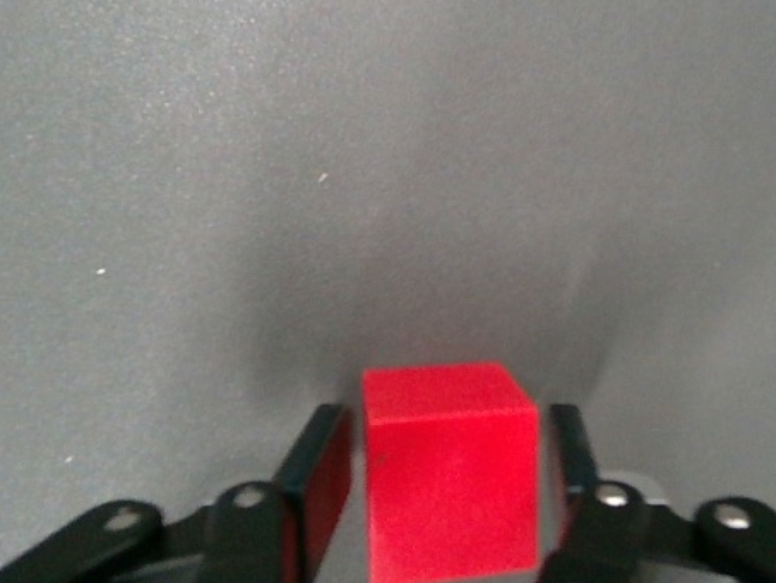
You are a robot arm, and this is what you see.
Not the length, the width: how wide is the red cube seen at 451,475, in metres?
Approximately 0.033m
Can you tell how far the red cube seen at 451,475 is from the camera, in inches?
Approximately 5.0in
